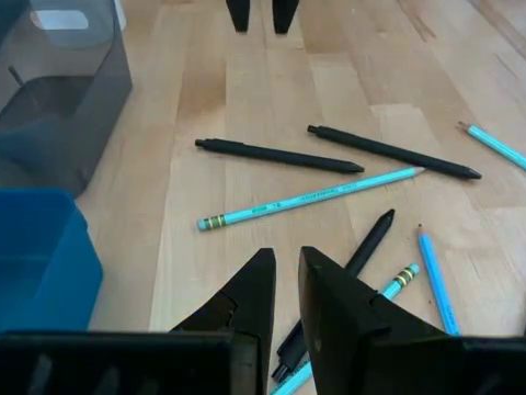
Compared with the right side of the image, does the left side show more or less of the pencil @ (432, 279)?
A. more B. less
B.

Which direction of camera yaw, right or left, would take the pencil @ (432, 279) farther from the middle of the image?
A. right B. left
B.

